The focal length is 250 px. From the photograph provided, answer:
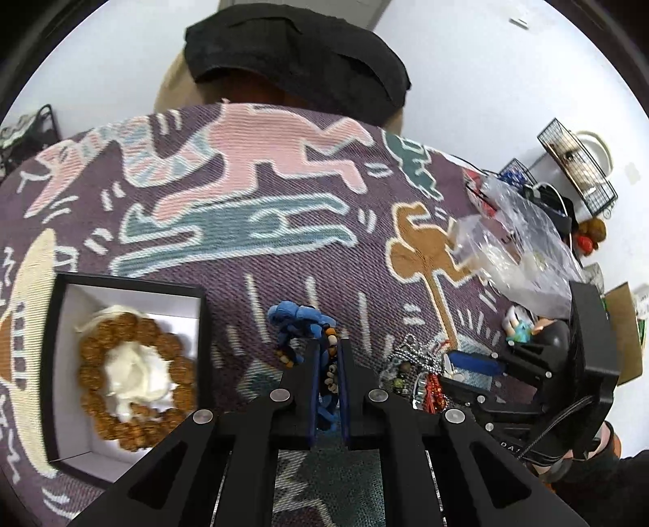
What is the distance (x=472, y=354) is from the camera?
7.89 inches

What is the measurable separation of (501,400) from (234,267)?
1.066ft

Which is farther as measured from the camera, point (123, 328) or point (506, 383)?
point (506, 383)

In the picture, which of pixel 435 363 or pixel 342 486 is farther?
pixel 435 363

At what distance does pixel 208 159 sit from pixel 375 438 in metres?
0.275

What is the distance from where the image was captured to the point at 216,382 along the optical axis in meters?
0.146

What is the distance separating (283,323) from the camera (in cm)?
13.5

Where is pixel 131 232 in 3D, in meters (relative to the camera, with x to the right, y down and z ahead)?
(-0.165, -0.042, 0.162)

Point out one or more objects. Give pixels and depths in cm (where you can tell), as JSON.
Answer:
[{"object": "brown bead bracelet", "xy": [97, 357]}, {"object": "black garment", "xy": [291, 61]}, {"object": "blue beaded bracelet", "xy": [299, 316]}, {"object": "open box", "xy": [129, 286], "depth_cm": 10.5}]

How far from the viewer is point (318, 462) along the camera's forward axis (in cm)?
14.4

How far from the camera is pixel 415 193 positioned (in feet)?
1.039

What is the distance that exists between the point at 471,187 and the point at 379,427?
0.491 m

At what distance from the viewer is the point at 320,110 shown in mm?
396

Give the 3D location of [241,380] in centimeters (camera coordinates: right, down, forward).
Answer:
(-5.7, 6.6, 15.3)

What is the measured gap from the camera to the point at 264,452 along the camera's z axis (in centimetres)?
5.2

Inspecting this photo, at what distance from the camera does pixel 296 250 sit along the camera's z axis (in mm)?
210

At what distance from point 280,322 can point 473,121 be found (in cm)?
100.3

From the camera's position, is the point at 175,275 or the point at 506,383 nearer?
the point at 175,275
